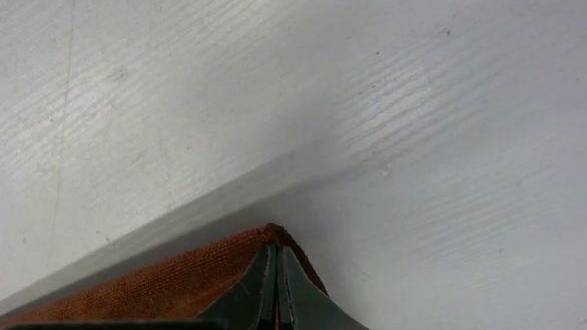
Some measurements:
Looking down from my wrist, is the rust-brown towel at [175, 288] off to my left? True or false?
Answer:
true
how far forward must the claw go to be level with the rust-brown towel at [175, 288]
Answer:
1.2 centimetres
